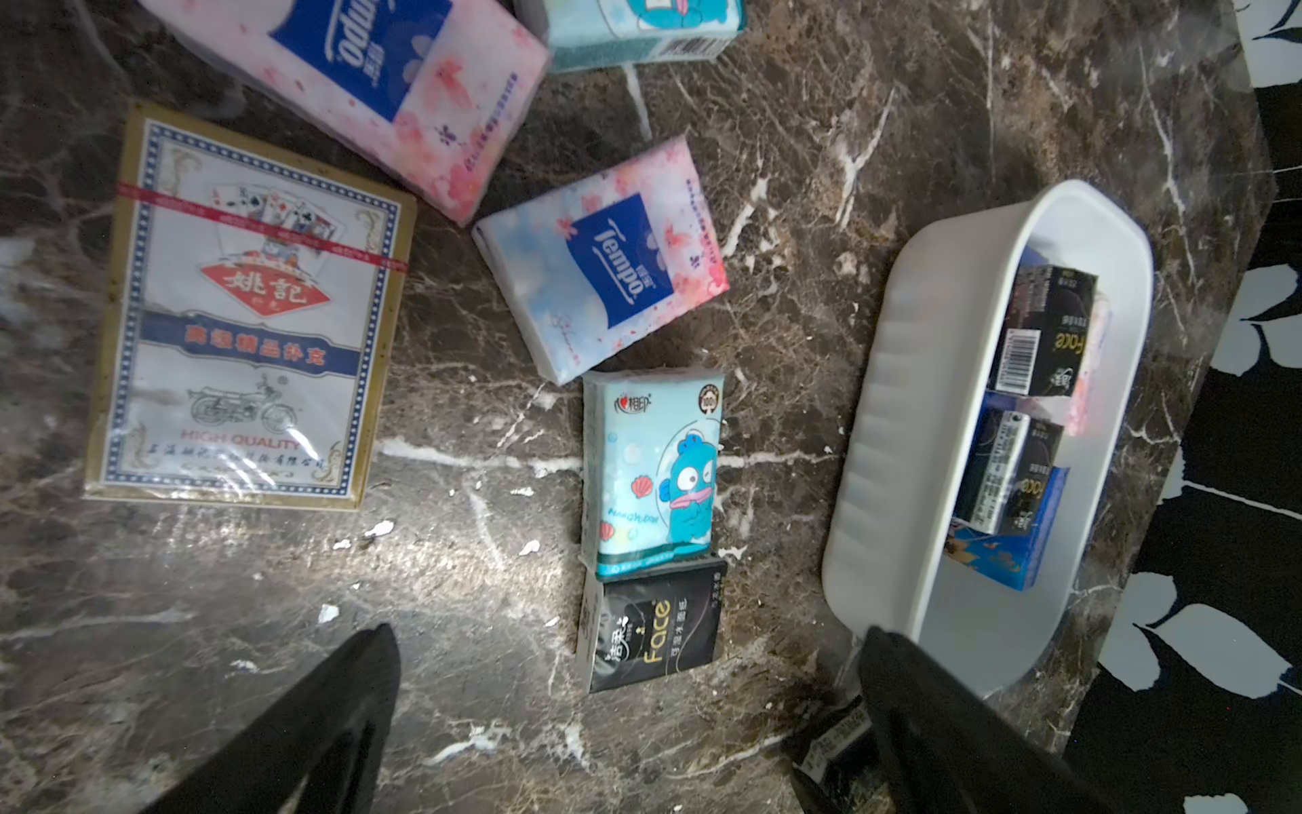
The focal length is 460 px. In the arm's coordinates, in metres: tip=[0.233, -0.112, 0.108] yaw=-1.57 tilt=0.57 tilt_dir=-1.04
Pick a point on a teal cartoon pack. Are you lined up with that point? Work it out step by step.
Teal cartoon pack: pixel (652, 468)
Spot straight below the gripper: (520, 491)
Gap right in the image ≈ 0.041 m
Gap up in the image ≈ 0.011 m
Image right, in the arm's axes = (cos(yaw), sin(yaw)) = (cos(-1.57), sin(-1.57)) = (0.001, -1.000)
Image up, in the arm's axes = (-sin(yaw), cos(yaw)) = (1.000, 0.001)
Move = gap right * image right + gap up * image up = 0.041 * (0.001, -1.000) + 0.011 * (1.000, 0.001) = (0.011, -0.041) m
New position = tip + move = (0.233, -0.112) + (0.011, -0.041) = (0.244, -0.153) m
Length of the move = sqrt(0.011^2 + (-0.041)^2) = 0.042 m
Lined up (within 0.02 m)? 0.042 >= 0.02, so no
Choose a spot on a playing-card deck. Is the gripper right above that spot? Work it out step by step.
Playing-card deck: pixel (245, 311)
Spot straight below the gripper: (520, 491)
Gap right in the image ≈ -0.071 m
Gap up in the image ≈ 0.066 m
Image right, in the arm's axes = (cos(yaw), sin(yaw)) = (cos(-1.57), sin(-1.57)) = (0.001, -1.000)
Image up, in the arm's axes = (-sin(yaw), cos(yaw)) = (1.000, 0.001)
Move = gap right * image right + gap up * image up = -0.071 * (0.001, -1.000) + 0.066 * (1.000, 0.001) = (0.066, 0.071) m
New position = tip + move = (0.233, -0.112) + (0.066, 0.071) = (0.299, -0.041) m
Length of the move = sqrt(0.066^2 + 0.071^2) = 0.097 m
Lined up (within 0.02 m)? 0.097 >= 0.02, so no
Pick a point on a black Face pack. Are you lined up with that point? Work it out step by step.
Black Face pack: pixel (652, 627)
Spot straight below the gripper: (520, 491)
Gap right in the image ≈ 0.046 m
Gap up in the image ≈ -0.057 m
Image right, in the arm's axes = (cos(yaw), sin(yaw)) = (cos(-1.57), sin(-1.57)) = (0.001, -1.000)
Image up, in the arm's axes = (-sin(yaw), cos(yaw)) = (1.000, 0.001)
Move = gap right * image right + gap up * image up = 0.046 * (0.001, -1.000) + (-0.057) * (1.000, 0.001) = (-0.057, -0.046) m
New position = tip + move = (0.233, -0.112) + (-0.057, -0.046) = (0.176, -0.158) m
Length of the move = sqrt((-0.057)^2 + (-0.046)^2) = 0.073 m
Lined up (within 0.02 m)? 0.073 >= 0.02, so no
